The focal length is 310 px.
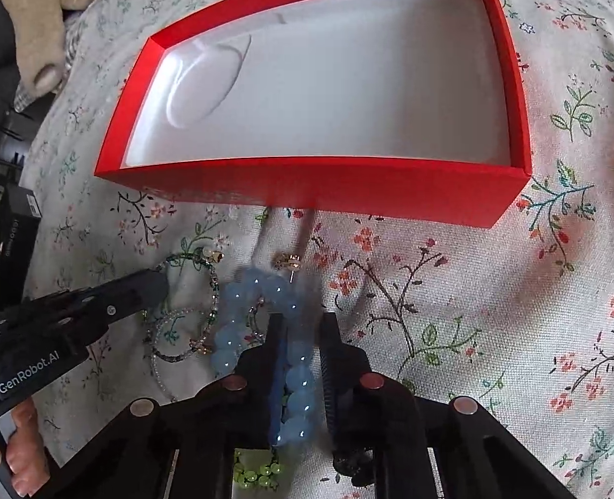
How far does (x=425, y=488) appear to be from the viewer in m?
0.042

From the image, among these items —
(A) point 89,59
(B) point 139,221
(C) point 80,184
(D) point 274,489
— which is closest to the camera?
(D) point 274,489

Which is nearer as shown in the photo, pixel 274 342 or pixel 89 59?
pixel 274 342

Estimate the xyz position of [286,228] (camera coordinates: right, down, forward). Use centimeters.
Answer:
(-1.0, -1.0, 14.3)

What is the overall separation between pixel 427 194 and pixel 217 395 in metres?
0.081

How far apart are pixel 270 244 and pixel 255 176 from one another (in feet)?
0.176

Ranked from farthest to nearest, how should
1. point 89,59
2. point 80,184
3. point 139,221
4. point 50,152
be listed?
point 89,59
point 50,152
point 80,184
point 139,221

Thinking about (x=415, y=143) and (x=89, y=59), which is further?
(x=89, y=59)

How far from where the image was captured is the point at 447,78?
0.258 feet

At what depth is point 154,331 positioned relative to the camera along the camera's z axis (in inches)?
6.30

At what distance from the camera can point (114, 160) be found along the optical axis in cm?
13.3

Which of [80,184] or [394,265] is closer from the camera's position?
[394,265]

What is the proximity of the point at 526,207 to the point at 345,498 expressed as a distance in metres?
0.143

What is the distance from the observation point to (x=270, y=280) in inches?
5.51

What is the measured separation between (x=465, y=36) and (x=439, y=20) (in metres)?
0.013

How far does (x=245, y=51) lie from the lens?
122 mm

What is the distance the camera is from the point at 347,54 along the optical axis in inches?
3.87

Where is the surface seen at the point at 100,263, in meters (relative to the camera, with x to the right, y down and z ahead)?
(-0.151, 0.011, 0.187)

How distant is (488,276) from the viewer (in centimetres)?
10.1

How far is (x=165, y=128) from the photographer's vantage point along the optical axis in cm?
14.0

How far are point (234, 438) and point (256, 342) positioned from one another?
0.075 m

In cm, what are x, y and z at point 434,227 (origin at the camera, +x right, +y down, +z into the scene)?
(5.0, -0.9, 11.3)

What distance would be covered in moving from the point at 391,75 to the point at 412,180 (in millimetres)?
45
